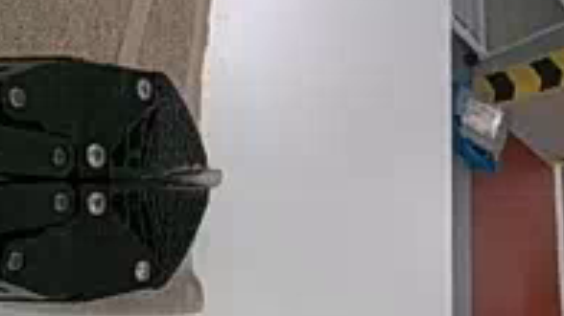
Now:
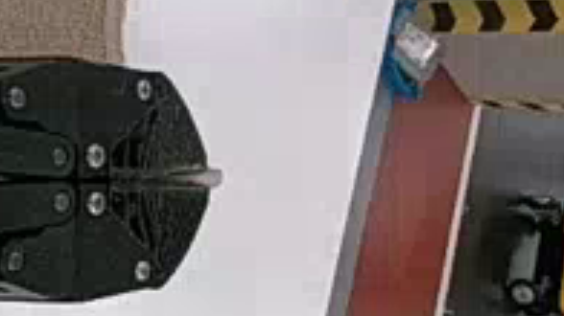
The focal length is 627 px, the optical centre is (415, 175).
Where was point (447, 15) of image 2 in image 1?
[505, 84]
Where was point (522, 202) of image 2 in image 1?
out of view
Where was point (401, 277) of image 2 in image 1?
out of view
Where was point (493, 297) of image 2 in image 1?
out of view
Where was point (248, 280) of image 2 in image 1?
out of view
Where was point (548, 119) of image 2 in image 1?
out of view
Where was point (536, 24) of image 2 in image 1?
out of view
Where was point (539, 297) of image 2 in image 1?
out of view
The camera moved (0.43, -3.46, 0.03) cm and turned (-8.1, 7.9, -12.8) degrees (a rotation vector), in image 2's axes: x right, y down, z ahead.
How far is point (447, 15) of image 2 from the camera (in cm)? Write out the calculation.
In image 1: (505, 84)
Lens distortion: small
Without the rotation = (505, 84) rotated by (8.1, -7.9, 12.8) degrees = (448, 7)
Disparity in y = 7 - 15 = -8 px, too small to triangulate
Depth ≈ 231.8 cm
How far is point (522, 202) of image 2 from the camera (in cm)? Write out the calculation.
In image 1: out of view, so can't triangulate
Depth ≈ 418.2 cm
